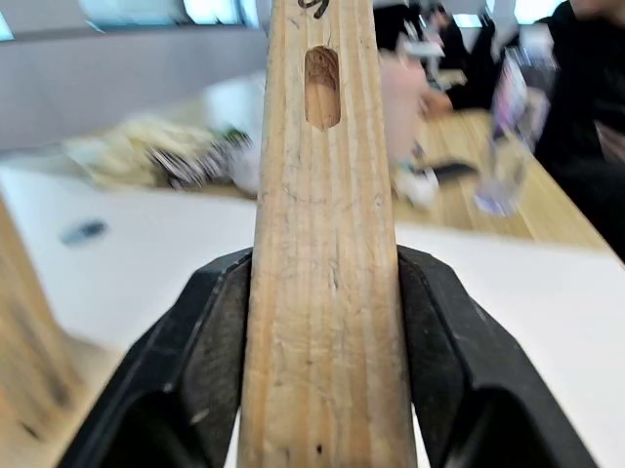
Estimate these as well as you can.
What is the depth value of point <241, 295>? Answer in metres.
approximately 0.077 m
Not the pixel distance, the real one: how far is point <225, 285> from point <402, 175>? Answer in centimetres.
approximately 47.5 cm
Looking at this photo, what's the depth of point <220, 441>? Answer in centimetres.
approximately 6.3 cm
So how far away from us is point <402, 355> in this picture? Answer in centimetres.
approximately 7.3 cm
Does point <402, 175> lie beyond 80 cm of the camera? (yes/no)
no
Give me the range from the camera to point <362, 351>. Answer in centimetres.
approximately 7.3 cm
